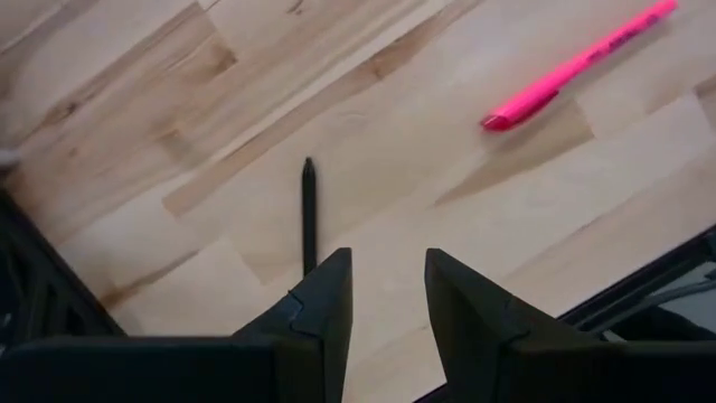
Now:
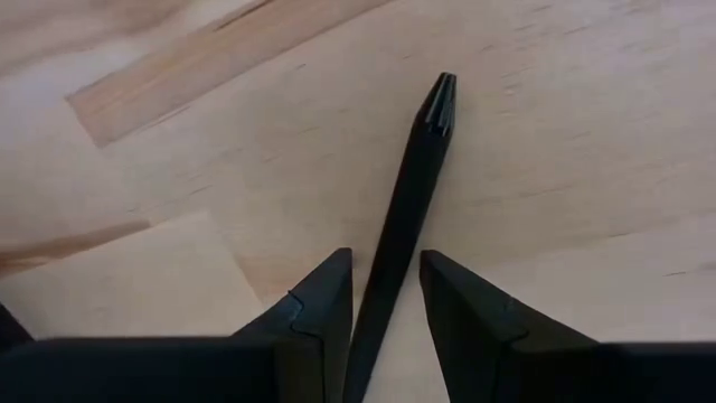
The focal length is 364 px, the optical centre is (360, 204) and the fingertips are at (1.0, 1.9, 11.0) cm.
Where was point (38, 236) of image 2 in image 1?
[141, 273]
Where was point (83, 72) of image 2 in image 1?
[170, 187]
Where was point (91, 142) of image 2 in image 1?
[172, 217]
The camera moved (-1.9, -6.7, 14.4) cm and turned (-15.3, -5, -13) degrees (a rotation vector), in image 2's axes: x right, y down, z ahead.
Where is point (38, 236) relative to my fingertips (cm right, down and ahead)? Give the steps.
Match in image 1: (141, 273)
Lens distortion: small
Corrected for the turn = (141, 273) rotated by (15.3, 5, 13) degrees = (183, 130)
Parallax in x = 183 - 38 = 145 px
Pixels from centre = 183 - 360 = -177 px
Depth = (focal length * move right - pixels from centre * move ahead) / parallax = (364 * (-1.9) - (-177) * 14.4) / 145 = (-691.6 - (-2548.8)) / 145 = 1857.2 / 145 = 12.8 cm
Right of the camera: about -11.5 cm
Down from the camera: about 1.1 cm
Offset = (right, down, depth) - fingertips = (-11.5, 1.1, 12.8) - (1.0, 1.9, 11.0) = (-12.5, -0.8, 1.8) cm
Is that point where the fingertips would close? no
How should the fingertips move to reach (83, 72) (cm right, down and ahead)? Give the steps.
Match in image 1: (170, 187)
Lens distortion: small
Corrected for the turn = (170, 187) rotated by (15.3, 5, 13) degrees = (218, 49)
Parallax in x = 218 - 83 = 135 px
Pixels from centre = 218 - 360 = -142 px
Depth = (focal length * move right - pixels from centre * move ahead) / parallax = (364 * (-1.9) - (-142) * 14.4) / 135 = (-691.6 - (-2044.8)) / 135 = 1353.2 / 135 = 10.0 cm
Right of the camera = (x - centre x) * depth / focal length = (83 - 360) * 10.0 / 364 = -7.6 cm
Down from the camera = (y - centre y) * depth / focal length = (72 - 204) * 10.0 / 364 = -3.6 cm
Offset = (right, down, depth) - fingertips = (-7.6, -3.6, 10.0) - (1.0, 1.9, 11.0) = (-8.6, -5.5, -1.0) cm
Is that point where the fingertips would close? no
